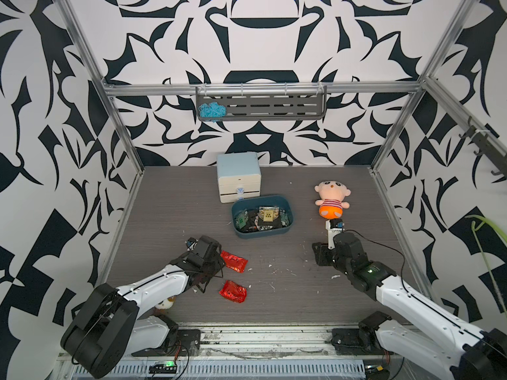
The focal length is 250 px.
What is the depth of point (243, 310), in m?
0.813
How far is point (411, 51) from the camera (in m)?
0.858
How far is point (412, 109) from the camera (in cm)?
99.5
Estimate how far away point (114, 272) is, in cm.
91.6
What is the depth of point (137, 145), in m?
1.156
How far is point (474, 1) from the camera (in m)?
0.727
